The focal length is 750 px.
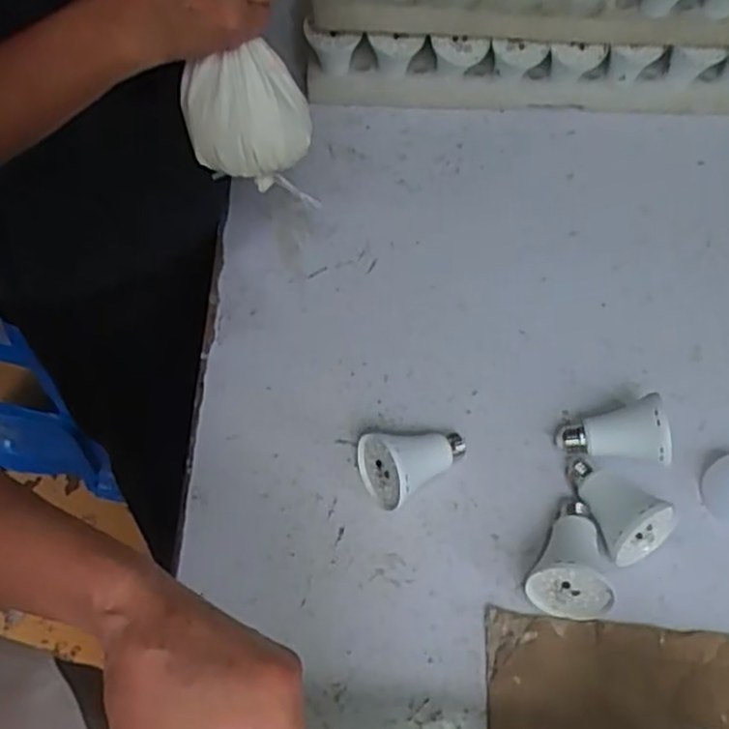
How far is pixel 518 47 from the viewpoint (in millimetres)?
885

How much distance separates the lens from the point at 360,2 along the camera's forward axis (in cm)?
81.0

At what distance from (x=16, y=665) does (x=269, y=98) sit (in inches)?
14.32

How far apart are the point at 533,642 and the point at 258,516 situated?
0.244 m

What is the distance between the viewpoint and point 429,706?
22.29 inches

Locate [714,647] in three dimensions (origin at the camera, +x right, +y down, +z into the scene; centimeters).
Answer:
(27.7, 22.3, 59.6)

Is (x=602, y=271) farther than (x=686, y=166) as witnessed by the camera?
No

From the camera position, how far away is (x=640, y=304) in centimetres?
79.6

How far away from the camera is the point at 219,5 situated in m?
0.415

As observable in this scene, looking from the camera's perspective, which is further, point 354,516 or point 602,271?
point 602,271

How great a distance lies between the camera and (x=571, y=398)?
0.713 metres

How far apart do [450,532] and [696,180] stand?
1.797 ft

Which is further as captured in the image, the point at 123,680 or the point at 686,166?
the point at 686,166

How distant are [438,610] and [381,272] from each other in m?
0.353

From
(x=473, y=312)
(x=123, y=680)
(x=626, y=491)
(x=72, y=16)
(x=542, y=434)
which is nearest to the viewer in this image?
(x=123, y=680)

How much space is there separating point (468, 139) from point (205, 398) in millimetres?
457

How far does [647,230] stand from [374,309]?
33.1cm

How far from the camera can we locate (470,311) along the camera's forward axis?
774 millimetres

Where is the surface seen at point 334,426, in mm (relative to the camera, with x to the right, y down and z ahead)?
(-28, 57, 689)

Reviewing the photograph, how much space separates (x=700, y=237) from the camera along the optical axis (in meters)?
0.839

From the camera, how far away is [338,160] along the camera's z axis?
87.9cm

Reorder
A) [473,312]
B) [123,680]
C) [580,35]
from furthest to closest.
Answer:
[580,35], [473,312], [123,680]

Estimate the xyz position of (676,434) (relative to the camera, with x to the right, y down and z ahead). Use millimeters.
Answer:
(287, 64, 694)
